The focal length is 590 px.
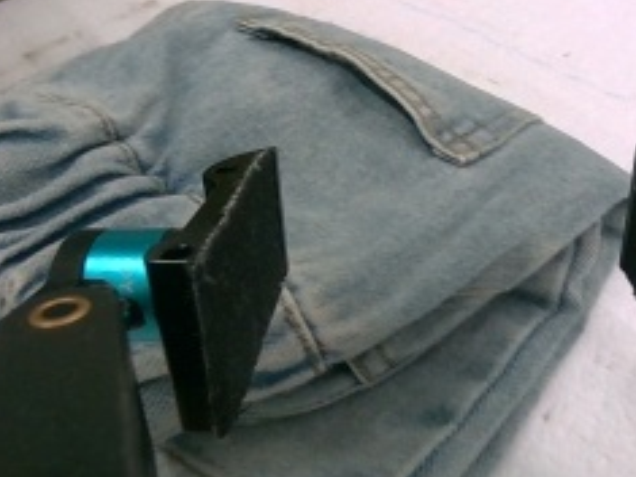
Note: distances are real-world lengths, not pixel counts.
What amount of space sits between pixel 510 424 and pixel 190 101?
0.424 feet

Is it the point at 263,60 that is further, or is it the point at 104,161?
the point at 263,60

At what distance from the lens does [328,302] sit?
13.1 cm

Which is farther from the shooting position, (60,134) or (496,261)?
(60,134)

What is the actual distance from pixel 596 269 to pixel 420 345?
2.45 inches

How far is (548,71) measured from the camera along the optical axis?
247 millimetres

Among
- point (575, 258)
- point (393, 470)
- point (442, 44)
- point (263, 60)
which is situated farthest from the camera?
point (442, 44)

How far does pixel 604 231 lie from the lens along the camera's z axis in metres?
0.167

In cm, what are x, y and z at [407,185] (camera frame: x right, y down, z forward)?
(2.4, -1.4, 15.3)

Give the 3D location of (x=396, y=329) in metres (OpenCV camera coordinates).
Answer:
(0.018, 0.020, 0.132)

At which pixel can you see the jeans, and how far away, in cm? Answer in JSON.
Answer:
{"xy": [282, 128], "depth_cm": 17.3}

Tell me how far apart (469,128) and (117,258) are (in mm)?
110

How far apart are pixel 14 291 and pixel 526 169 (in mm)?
123

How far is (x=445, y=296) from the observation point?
13.6 cm

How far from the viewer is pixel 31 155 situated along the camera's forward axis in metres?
0.158

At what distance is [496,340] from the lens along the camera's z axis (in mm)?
154

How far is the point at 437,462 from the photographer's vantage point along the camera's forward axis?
0.136 m

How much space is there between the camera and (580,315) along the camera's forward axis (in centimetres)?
15.9
